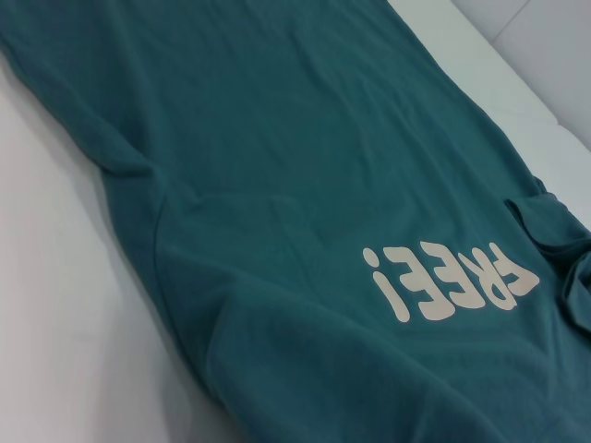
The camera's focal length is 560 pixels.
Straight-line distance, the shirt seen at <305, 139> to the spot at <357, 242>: 0.088 metres.
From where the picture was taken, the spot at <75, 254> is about 0.227 metres away.
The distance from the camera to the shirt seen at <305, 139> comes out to 0.386 metres.
